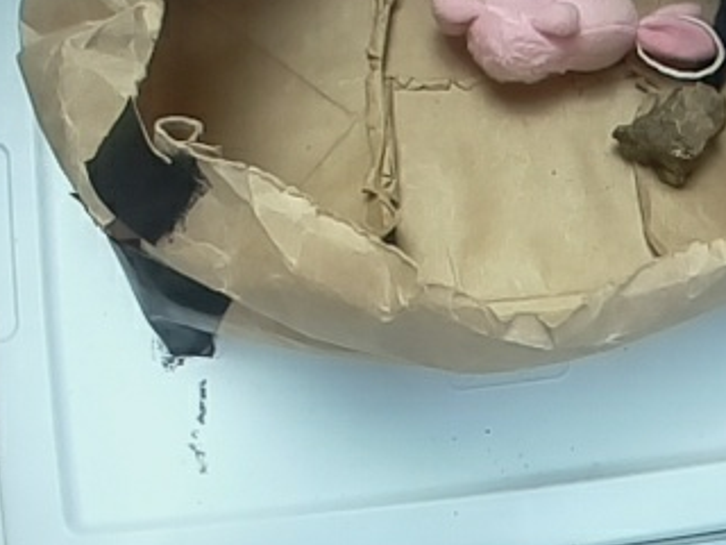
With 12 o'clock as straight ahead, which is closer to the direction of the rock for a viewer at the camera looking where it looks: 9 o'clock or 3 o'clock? 3 o'clock
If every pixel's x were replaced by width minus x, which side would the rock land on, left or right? left
